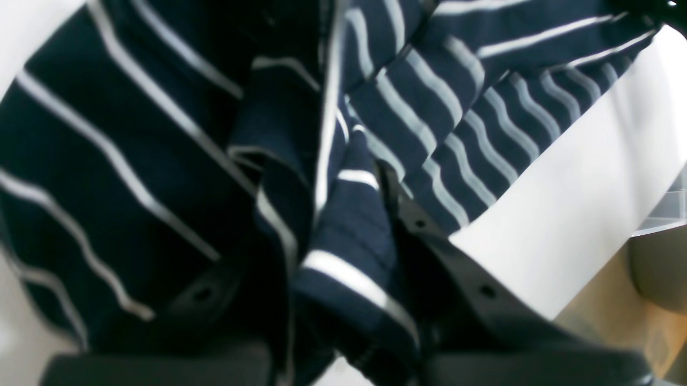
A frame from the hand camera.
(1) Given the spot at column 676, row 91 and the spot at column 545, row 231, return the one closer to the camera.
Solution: The spot at column 545, row 231.
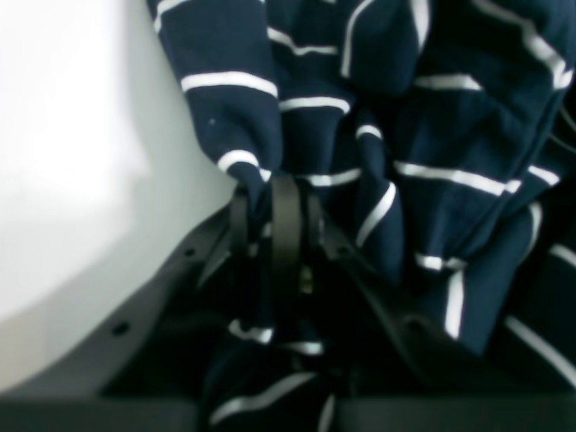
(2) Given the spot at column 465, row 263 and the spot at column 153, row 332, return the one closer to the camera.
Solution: The spot at column 153, row 332.
